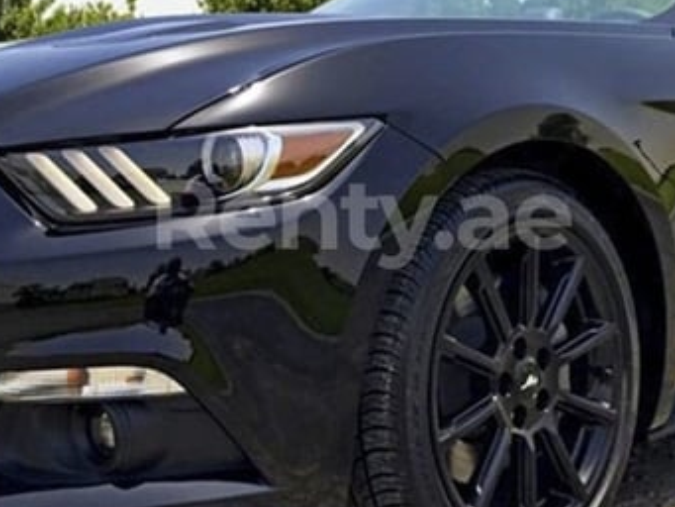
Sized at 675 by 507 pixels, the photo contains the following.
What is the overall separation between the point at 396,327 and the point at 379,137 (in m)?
0.34

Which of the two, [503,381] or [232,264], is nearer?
[232,264]

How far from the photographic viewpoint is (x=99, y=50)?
220 cm

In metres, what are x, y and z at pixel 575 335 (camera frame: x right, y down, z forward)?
(0.50, 0.17, 2.48)

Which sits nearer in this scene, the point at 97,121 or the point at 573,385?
the point at 97,121

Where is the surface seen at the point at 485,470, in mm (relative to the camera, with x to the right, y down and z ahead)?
(287, 418, 2304)

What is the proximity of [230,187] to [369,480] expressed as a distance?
0.58 m

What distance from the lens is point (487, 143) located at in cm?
225

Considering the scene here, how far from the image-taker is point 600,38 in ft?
8.56

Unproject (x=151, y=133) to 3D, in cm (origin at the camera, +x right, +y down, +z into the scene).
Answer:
(-31, -20, 197)

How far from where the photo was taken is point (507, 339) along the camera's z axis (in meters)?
2.33

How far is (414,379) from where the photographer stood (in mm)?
2116

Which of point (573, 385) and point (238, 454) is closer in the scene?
point (238, 454)

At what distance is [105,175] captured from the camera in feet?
6.36

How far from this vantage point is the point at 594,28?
2.65 metres

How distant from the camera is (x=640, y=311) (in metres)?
2.67

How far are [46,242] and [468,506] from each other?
0.93m

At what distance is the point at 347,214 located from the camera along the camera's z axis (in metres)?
2.03

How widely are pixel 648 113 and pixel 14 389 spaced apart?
147 cm

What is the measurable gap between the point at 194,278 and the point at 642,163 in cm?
112
